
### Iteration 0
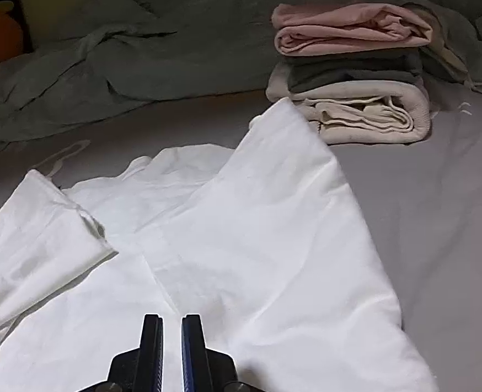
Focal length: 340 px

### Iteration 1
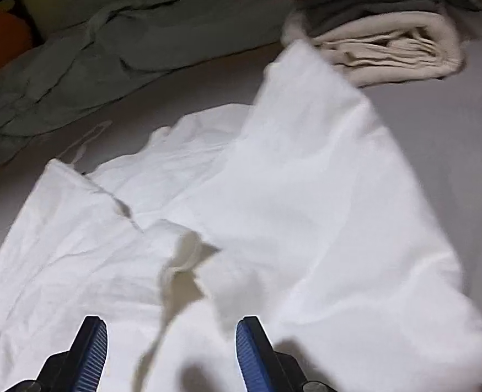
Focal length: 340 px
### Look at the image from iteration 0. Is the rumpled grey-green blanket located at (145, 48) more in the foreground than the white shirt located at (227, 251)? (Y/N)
N

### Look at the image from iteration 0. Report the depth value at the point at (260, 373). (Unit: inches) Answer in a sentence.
Looking through the camera, the point at (260, 373) is about 5.6 inches away.

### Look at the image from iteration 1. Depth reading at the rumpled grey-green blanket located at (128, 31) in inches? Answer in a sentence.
Relative to the camera, the rumpled grey-green blanket located at (128, 31) sits at a depth of 22.6 inches.

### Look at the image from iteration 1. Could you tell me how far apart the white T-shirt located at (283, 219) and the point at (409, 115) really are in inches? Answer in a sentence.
The vector from the white T-shirt located at (283, 219) to the point at (409, 115) has a length of 5.2 inches.

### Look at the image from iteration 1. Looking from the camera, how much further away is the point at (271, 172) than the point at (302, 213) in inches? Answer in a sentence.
The depth of the point at (271, 172) exceeds that of the point at (302, 213) by 1.4 inches.

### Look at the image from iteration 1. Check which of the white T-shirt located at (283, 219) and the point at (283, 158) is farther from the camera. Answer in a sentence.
Comparing the point at (283, 158) and the white T-shirt located at (283, 219), the more distant object is the point at (283, 158).

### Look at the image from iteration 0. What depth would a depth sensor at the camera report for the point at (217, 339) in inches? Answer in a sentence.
The point at (217, 339) appears at a camera distance of 6.5 inches.

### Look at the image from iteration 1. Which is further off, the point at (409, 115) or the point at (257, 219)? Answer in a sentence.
From the camera's viewpoint, the farther of the point at (409, 115) and the point at (257, 219) is the point at (409, 115).

